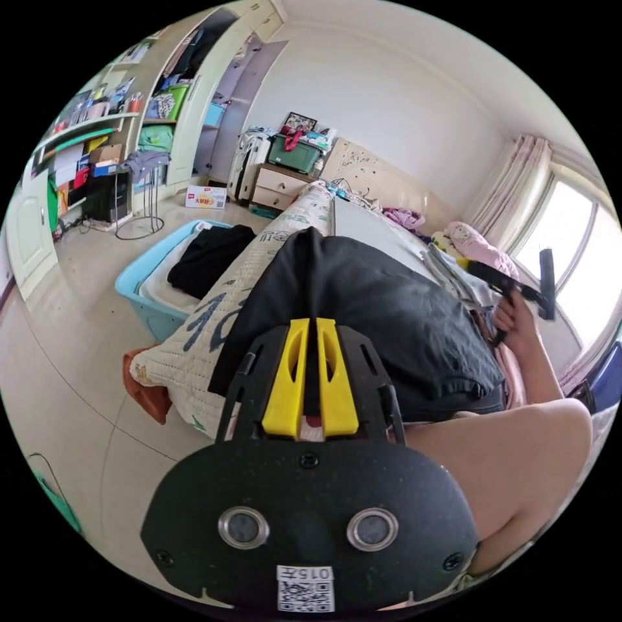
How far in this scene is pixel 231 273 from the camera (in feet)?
0.840

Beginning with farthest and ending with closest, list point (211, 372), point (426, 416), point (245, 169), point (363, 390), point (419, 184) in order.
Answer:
point (419, 184), point (245, 169), point (426, 416), point (211, 372), point (363, 390)

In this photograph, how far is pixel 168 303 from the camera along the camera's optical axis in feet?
1.392

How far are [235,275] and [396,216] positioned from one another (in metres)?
2.294

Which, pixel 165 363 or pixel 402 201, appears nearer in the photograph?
pixel 165 363

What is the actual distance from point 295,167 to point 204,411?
7.445 feet

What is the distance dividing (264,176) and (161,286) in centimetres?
164.9

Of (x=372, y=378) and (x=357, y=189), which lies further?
(x=357, y=189)

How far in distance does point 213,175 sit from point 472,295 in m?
3.027

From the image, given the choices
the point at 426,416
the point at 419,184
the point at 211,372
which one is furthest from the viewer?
the point at 419,184

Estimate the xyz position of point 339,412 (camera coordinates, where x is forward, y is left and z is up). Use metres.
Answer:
(0.065, -0.010, -0.037)

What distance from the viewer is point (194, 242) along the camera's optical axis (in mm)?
582

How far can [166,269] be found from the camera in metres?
0.514

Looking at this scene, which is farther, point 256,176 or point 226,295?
point 256,176

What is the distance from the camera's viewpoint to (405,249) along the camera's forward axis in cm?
84.2

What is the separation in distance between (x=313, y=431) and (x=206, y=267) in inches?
22.46

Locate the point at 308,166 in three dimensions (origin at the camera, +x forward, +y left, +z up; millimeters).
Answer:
(1605, 56, 1664)

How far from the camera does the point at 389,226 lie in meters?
1.338

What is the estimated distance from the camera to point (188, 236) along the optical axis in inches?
26.25

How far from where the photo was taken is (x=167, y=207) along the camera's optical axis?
1271 millimetres

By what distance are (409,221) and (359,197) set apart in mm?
739

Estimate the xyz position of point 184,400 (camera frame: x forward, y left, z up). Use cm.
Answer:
(15.9, 14.2, -9.2)

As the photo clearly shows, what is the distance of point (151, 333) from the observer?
1.409ft
